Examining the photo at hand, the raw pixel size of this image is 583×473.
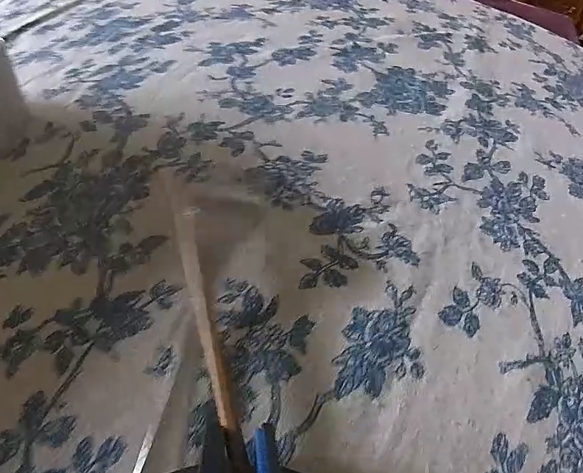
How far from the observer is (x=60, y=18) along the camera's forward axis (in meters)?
0.36

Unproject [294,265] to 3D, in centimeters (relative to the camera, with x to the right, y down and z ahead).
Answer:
(0.1, 1.1, 16.9)

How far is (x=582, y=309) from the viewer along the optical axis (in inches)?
6.55

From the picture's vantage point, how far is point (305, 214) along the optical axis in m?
0.19

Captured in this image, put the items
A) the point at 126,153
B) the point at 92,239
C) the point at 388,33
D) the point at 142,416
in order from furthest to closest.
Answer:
the point at 388,33 → the point at 126,153 → the point at 92,239 → the point at 142,416

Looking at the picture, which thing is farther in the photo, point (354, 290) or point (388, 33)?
point (388, 33)

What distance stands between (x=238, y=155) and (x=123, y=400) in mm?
124

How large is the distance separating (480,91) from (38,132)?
10.84 inches

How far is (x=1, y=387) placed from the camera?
0.13 metres

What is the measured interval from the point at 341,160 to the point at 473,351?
10.6 cm

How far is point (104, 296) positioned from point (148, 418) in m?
0.05

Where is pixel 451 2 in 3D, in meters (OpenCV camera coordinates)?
(0.174, -0.257, 0.419)

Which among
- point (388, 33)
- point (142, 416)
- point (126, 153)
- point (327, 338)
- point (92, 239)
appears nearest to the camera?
point (142, 416)

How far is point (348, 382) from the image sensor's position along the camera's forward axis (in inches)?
5.48

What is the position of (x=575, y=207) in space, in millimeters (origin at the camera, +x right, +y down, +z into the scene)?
(153, -23, 211)

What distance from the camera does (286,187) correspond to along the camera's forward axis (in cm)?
19.7

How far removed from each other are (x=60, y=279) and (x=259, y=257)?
0.08 m

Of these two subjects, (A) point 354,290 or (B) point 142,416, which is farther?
(A) point 354,290

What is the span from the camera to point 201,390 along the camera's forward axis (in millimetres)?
133

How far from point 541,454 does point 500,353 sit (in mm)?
40

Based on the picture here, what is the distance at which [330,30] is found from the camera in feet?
1.06

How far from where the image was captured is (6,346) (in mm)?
138

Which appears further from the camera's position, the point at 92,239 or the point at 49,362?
the point at 92,239
